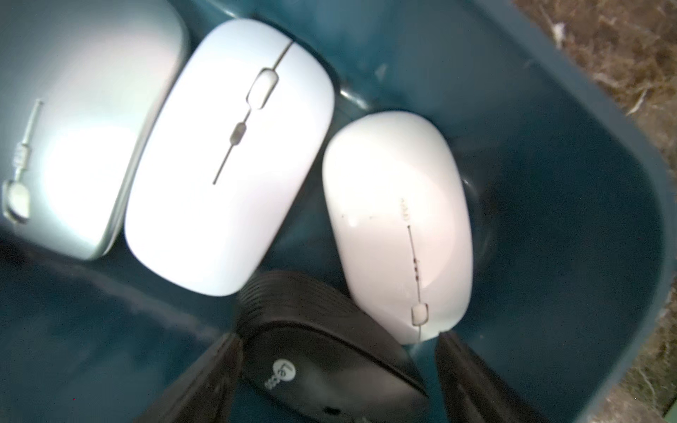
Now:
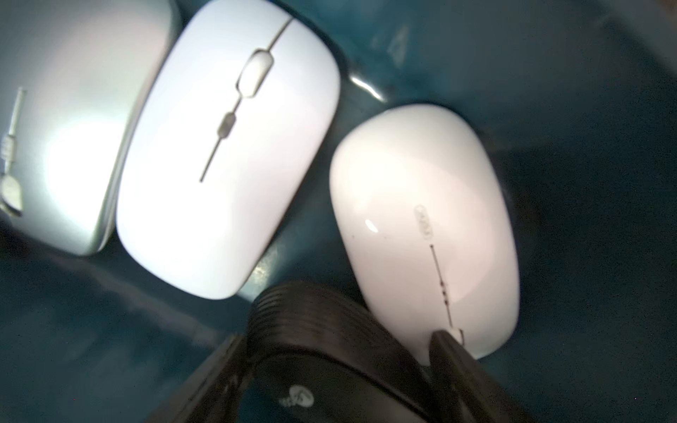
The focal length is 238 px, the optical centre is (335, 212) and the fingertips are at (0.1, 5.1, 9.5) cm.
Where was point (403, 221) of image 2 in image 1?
[385, 206]
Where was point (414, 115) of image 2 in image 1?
[396, 124]
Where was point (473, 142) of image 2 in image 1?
[439, 145]
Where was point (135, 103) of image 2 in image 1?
[148, 115]
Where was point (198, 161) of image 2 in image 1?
[211, 165]
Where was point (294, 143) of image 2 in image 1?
[297, 148]
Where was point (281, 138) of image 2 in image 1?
[285, 144]
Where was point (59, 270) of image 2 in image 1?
[60, 278]
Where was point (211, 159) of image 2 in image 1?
[224, 163]
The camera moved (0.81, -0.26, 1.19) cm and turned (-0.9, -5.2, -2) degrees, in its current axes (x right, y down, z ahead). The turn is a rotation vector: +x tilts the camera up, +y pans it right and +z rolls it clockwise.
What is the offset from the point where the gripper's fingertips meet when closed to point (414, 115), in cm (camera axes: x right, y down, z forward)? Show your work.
In image 1: (396, 124)
Lens distortion: small
Without the rotation = (396, 124) rotated by (0.9, 5.2, 2) degrees = (423, 120)
Disparity in x = 423 − 414 = 9 px, too small to triangulate
Depth by eye ≈ 7.9 cm
Right of the camera ≈ 2.6 cm
Down from the camera ≈ -3.0 cm
Offset = (right, down, depth) − fingertips = (2.6, -3.0, 7.9) − (0.1, 5.1, 9.5) = (2.5, -8.1, -1.6) cm
Would closing now pinch that exact spot? no
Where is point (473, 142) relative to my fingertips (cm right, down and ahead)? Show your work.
In image 1: (439, 145)
Lens distortion: small
Without the rotation = (439, 145) rotated by (0.9, 5.2, 2) degrees = (469, 142)
Disparity in x = 469 − 473 = -4 px, too small to triangulate
Depth by eye ≈ 8.0 cm
Right of the camera = (x − centre x) × depth ÷ focal length = (473 − 335) × 8.0 ÷ 238 = 4.6 cm
Down from the camera = (y − centre y) × depth ÷ focal length = (142 − 212) × 8.0 ÷ 238 = -2.4 cm
Offset = (right, down, depth) − fingertips = (4.6, -2.4, 8.0) − (0.1, 5.1, 9.5) = (4.5, -7.5, -1.5) cm
Would closing now pinch that exact spot? no
